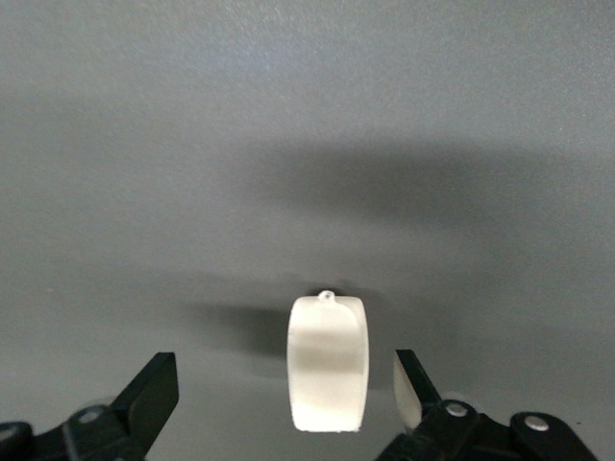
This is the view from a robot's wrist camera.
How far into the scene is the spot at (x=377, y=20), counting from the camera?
approximately 5.7 in

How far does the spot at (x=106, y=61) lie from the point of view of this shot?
approximately 6.2 in

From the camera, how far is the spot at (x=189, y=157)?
approximately 6.7 in

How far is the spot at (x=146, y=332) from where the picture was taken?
approximately 8.2 in

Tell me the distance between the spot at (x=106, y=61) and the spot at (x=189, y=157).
approximately 2.1 in

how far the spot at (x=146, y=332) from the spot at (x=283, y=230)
approximately 4.0 in

